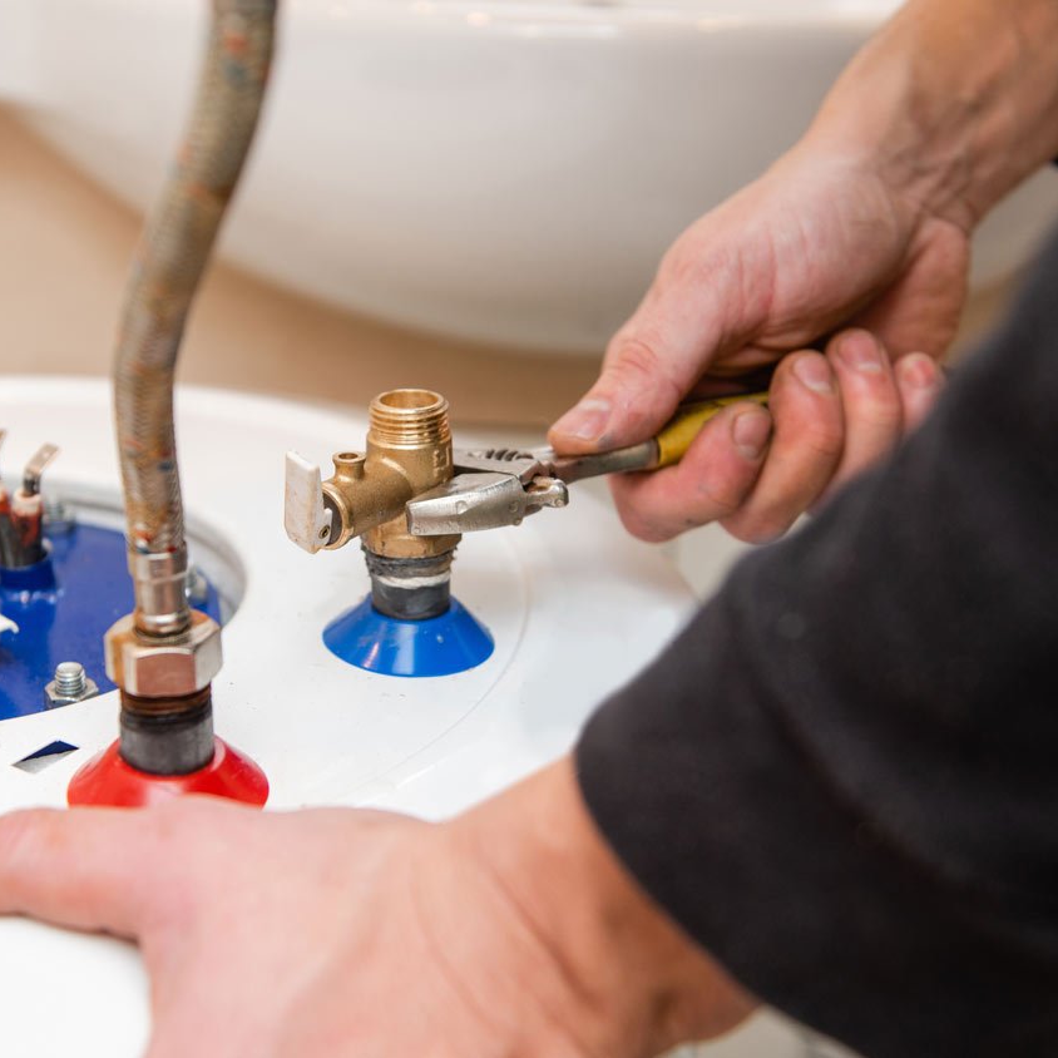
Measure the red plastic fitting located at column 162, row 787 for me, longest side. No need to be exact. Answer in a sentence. Judging from the image, the red plastic fitting located at column 162, row 787 is about 46 millimeters long.
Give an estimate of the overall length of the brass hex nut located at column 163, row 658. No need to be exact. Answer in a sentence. Along its longest axis, the brass hex nut located at column 163, row 658 measures 25 millimeters.
